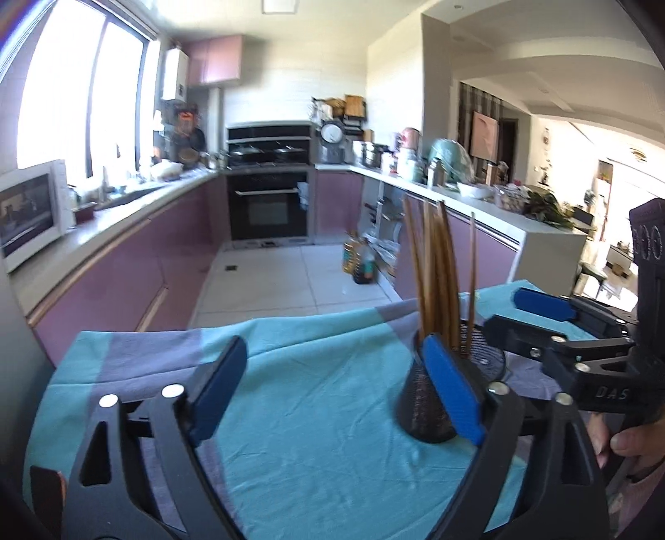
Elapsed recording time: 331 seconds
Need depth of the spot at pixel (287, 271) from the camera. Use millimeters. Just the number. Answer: 1947
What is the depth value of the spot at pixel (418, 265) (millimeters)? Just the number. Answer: 245
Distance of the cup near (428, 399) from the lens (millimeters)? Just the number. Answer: 200
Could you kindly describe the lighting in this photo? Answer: The room is brightly lit by daylight, and the window on the left is overexposed.
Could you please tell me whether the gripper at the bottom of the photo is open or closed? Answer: The gripper is open.
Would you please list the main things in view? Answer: Oven, microwave, purple cabinets, countertops, window, tablecloth, wooden sticks, mesh holder, grippers, hand
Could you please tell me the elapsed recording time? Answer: The elapsed recording time is 331 seconds.
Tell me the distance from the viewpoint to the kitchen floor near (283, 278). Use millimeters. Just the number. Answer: 1842
